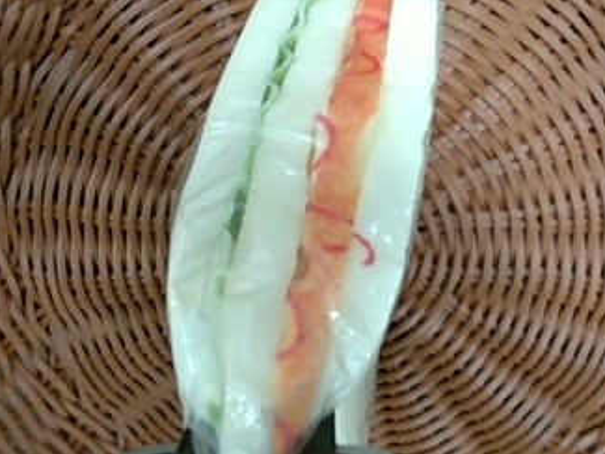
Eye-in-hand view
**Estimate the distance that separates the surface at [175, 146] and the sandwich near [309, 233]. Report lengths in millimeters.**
Approx. 95 mm

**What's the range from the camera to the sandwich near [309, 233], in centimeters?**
Approx. 14.9 cm

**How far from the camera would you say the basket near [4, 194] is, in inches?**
Approx. 9.5 in

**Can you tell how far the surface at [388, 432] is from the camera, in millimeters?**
Approx. 254 mm

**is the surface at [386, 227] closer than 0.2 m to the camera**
Yes

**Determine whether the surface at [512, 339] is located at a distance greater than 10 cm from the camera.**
Yes

